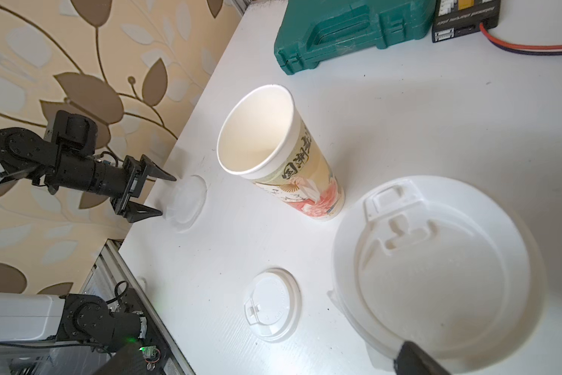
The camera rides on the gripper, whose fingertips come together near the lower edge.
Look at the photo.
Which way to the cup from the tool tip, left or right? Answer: right
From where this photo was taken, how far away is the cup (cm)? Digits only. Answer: 22.4
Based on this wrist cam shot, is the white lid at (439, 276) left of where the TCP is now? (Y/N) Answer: N
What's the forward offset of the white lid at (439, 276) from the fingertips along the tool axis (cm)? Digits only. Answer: 2.9
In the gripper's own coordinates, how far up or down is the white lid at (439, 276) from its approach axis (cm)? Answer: 1.3 up
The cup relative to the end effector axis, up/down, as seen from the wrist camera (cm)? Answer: 2.2 up
